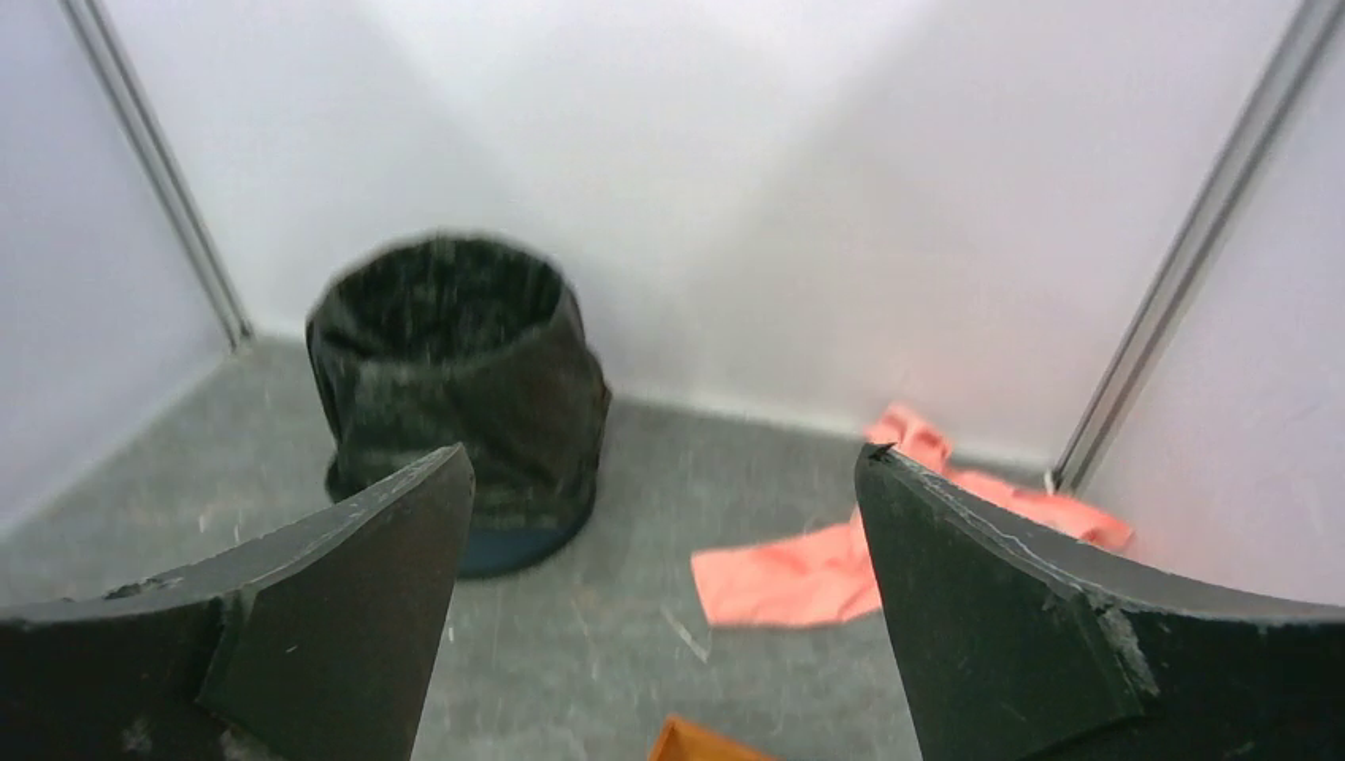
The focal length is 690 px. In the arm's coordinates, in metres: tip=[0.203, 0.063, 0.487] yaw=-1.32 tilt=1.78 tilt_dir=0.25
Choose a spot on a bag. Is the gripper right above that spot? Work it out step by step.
Bag: pixel (452, 365)
Where the gripper would land: below the picture
Gap right in the picture ≈ -0.169 m
Gap up in the picture ≈ 0.319 m
Picture right, in the arm's axes = (cos(yaw), sin(yaw)) = (cos(-1.32), sin(-1.32)) = (0.248, -0.969)
Picture up, in the arm's axes = (-sin(yaw), cos(yaw)) = (0.969, 0.248)
Move = gap right × picture right + gap up × picture up = -0.169 × (0.248, -0.969) + 0.319 × (0.969, 0.248) = (0.267, 0.243) m
Goal = tip + move = (0.203, 0.063) + (0.267, 0.243) = (0.470, 0.306) m
Distance to move = √(0.267² + 0.243²) = 0.361 m
Lined up (within 0.02 m)? 0.361 ≥ 0.02, so no
